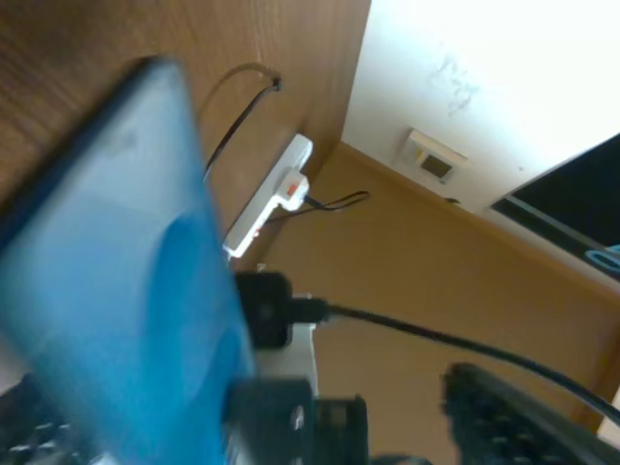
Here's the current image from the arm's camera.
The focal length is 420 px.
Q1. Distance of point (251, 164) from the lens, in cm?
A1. 51.7 cm

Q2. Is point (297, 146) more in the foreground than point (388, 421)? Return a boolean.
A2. true

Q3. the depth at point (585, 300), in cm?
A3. 97.7 cm

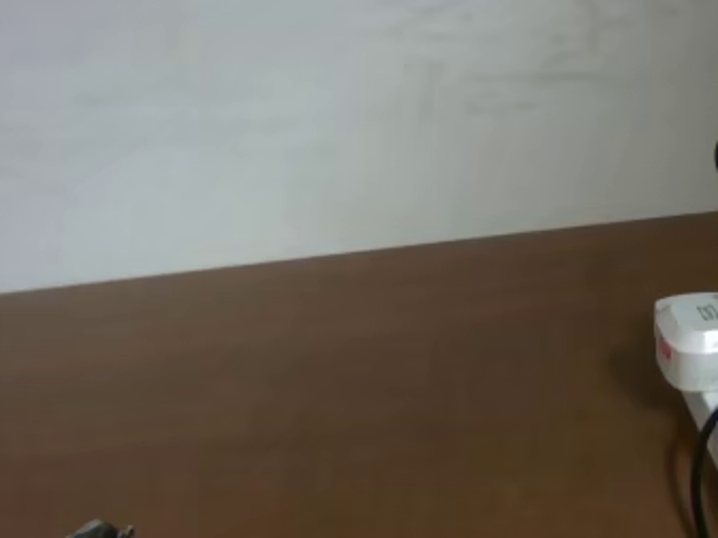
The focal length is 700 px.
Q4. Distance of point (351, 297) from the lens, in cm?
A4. 56.1 cm

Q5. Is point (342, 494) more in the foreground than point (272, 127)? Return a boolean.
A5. true

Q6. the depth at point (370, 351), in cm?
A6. 48.3 cm

